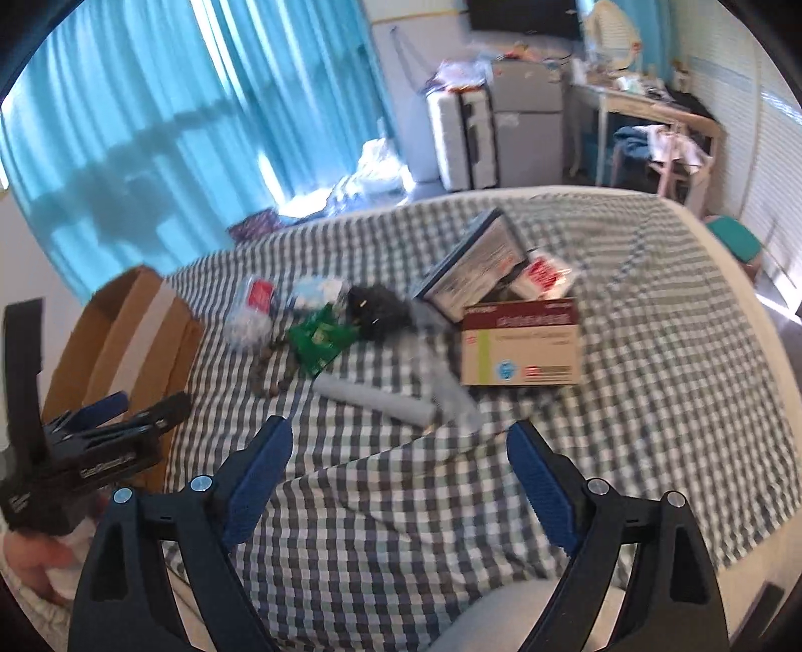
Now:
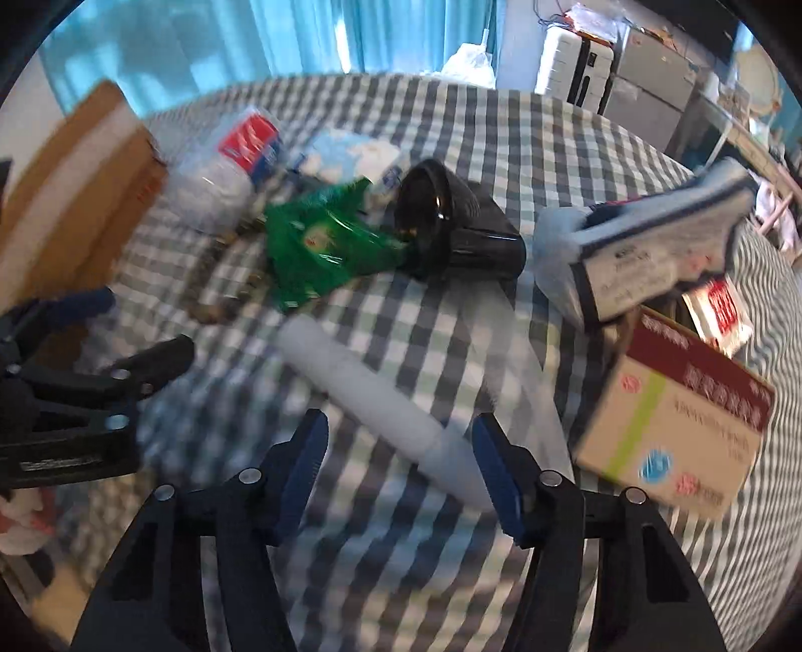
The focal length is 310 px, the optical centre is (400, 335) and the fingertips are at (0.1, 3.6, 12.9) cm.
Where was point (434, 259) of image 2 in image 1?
[370, 328]
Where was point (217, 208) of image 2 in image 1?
[255, 338]
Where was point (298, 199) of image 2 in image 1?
[300, 321]
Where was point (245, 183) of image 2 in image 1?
[267, 320]
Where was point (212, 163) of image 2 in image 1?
[247, 314]
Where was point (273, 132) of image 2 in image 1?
[272, 287]
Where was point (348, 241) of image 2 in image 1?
[332, 334]
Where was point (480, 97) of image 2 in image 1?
[376, 223]
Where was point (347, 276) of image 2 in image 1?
[338, 350]
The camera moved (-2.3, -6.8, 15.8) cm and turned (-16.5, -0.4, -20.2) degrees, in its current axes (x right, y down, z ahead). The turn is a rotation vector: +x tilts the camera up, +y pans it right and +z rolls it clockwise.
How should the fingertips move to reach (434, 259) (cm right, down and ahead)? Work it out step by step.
In image 1: (370, 328)
Lens distortion: small
Without the rotation = (370, 328) rotated by (16.5, 0.4, 20.2) degrees = (391, 227)
Shift in x = 391 - 434 = -43 px
Pixels from centre = 391 - 400 = -9 px
Depth = (focal length * move right - pixels from centre * move ahead) / shift = (310 * (-2.3) - (-9) * 15.8) / (-43) = (-713 - (-142.2)) / (-43) = -570.8 / (-43) = 13.3 cm
Right of the camera = (x - centre x) * depth / focal length = (434 - 400) * 13.3 / 310 = 1.5 cm
Down from the camera = (y - centre y) * depth / focal length = (259 - 335) * 13.3 / 310 = -3.3 cm
Offset = (right, down, depth) - fingertips = (1.5, -3.3, 13.3) - (0.1, 3.6, 12.9) = (1.4, -6.9, 0.4) cm
Between the fingers? no
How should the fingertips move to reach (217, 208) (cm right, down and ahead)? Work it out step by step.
In image 1: (255, 338)
Lens distortion: too large to triangulate
Estimated depth ≈ 16.0 cm
Right of the camera ≈ -11.7 cm
Down from the camera ≈ -8.1 cm
Offset = (right, down, depth) - fingertips = (-11.7, -8.1, 16.0) - (0.1, 3.6, 12.9) = (-11.8, -11.7, 3.1) cm
Between the fingers? no
